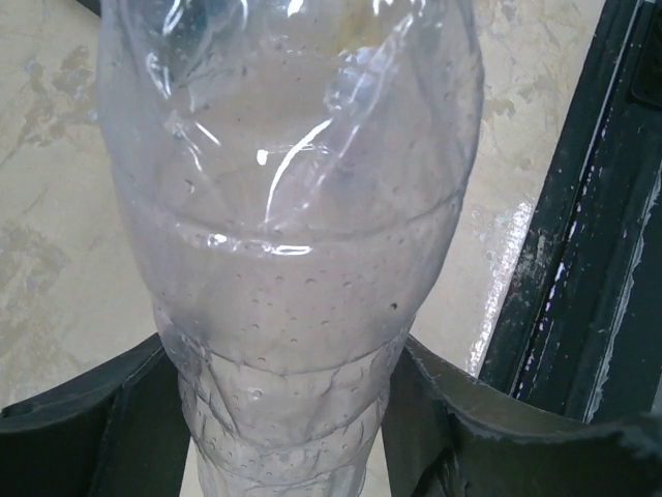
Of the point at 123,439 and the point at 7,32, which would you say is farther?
the point at 7,32

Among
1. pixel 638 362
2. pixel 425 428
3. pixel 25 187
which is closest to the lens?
pixel 425 428

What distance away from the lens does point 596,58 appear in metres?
0.496

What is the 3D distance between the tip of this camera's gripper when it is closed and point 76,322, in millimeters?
352

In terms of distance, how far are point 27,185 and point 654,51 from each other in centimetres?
67.4

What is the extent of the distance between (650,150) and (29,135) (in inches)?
25.39

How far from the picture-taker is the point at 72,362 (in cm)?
40.3

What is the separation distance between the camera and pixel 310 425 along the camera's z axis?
10.7 cm

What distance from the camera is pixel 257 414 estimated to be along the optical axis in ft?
0.340

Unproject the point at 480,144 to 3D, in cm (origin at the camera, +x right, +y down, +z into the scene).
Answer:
(15.4, -10.7, 46.7)

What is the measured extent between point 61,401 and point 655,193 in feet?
1.743

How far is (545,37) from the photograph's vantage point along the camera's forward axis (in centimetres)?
50.1

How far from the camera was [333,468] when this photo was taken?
0.386ft

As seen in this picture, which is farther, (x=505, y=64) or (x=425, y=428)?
(x=505, y=64)

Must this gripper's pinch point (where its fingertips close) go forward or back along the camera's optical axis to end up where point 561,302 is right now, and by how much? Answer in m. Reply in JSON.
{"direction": "forward", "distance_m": 0.279}

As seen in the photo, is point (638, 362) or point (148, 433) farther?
point (638, 362)

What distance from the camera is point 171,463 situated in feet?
0.348

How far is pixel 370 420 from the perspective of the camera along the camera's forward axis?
11.7 centimetres

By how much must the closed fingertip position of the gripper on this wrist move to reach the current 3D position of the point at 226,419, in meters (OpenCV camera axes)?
(-0.012, 0.016, -0.041)

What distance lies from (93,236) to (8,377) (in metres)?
0.150

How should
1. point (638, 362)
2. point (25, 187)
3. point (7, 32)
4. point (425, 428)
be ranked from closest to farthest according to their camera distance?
point (425, 428) < point (638, 362) < point (25, 187) < point (7, 32)

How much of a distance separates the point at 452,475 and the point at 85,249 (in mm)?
446

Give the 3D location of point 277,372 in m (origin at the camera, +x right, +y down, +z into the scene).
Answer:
(-0.012, 0.028, 0.100)

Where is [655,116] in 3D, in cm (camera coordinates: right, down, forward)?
(33.6, -13.7, 47.4)

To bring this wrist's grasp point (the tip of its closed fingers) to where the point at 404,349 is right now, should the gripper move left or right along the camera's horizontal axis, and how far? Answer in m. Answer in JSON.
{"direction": "right", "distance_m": 0.032}

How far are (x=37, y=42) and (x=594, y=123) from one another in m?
0.613

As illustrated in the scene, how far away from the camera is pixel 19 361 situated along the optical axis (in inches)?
15.79
